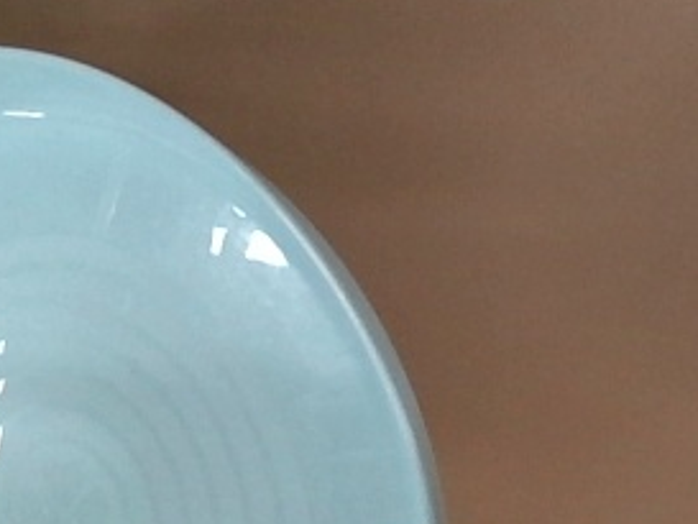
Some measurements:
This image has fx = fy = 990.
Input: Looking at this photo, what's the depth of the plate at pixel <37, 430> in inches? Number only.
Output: 8
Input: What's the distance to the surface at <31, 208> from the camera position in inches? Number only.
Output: 7
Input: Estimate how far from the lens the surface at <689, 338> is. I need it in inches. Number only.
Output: 19
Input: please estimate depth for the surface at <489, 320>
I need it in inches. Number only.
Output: 19
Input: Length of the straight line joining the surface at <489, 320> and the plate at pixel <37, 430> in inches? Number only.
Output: 13
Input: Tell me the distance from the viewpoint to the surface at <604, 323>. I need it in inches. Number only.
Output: 19
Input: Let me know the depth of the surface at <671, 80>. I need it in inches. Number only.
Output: 17
